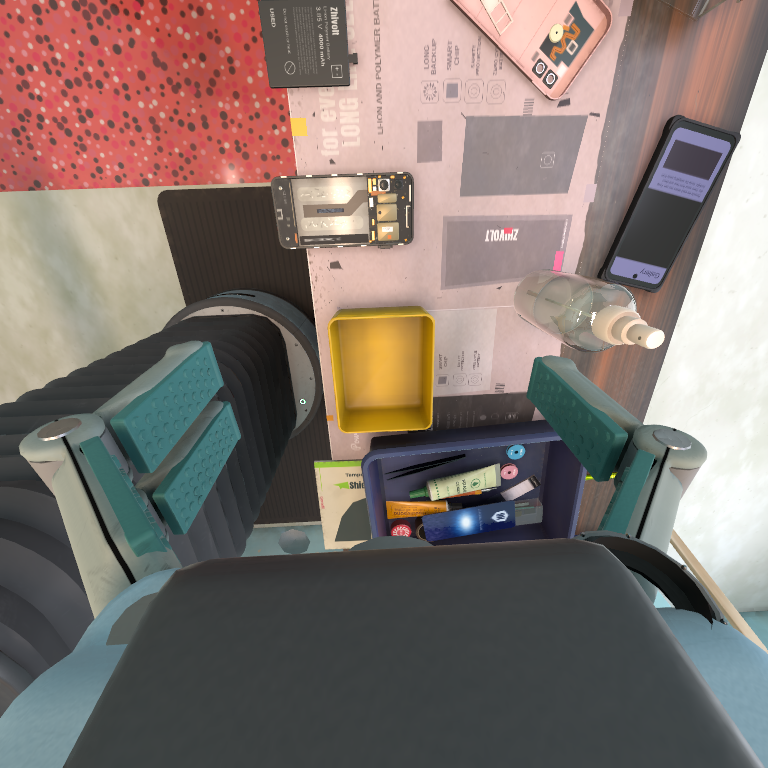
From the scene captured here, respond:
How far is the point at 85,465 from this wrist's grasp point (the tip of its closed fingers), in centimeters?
9.0

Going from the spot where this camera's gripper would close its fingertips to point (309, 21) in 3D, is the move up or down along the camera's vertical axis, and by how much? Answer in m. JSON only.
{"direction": "up", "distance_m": 0.334}

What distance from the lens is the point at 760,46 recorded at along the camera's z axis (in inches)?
12.88

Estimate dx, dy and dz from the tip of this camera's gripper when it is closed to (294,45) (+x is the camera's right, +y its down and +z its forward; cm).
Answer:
(-8.2, -31.8, 17.9)

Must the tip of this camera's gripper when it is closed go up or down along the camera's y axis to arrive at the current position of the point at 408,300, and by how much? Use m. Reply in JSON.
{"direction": "up", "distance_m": 0.105}

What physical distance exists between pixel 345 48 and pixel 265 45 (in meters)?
0.075

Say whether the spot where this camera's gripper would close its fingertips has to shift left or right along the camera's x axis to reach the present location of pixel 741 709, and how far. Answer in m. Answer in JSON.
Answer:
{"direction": "right", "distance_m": 0.034}

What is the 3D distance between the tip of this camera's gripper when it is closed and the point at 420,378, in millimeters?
329

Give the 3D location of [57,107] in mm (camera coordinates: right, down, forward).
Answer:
(-903, -765, 918)

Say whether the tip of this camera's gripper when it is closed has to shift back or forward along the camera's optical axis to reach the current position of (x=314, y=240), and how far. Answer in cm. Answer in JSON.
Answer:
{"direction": "forward", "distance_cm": 25.0}

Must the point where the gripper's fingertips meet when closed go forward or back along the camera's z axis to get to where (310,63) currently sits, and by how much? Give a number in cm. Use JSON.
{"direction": "forward", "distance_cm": 18.5}

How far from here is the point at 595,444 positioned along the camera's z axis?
0.316 ft

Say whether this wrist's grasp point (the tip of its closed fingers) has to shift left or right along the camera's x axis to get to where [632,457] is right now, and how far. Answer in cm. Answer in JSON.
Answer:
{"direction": "right", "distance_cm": 6.8}

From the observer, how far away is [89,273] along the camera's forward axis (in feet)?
3.598

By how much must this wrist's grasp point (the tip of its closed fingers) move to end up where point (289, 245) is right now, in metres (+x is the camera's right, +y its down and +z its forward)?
(-0.107, -0.159, 0.248)

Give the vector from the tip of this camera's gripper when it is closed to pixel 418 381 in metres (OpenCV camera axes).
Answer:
(0.050, -0.004, 0.328)

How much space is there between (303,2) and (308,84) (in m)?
0.058

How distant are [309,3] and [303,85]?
0.059m

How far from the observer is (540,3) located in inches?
12.11

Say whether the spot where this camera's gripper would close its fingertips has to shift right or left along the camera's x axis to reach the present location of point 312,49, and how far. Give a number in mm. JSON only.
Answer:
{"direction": "left", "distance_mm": 66}
